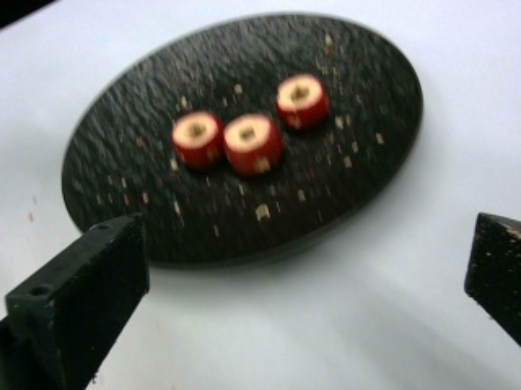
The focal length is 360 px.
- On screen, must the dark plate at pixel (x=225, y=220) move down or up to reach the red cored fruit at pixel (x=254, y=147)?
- Up.
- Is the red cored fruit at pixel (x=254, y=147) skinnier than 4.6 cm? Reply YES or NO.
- YES.
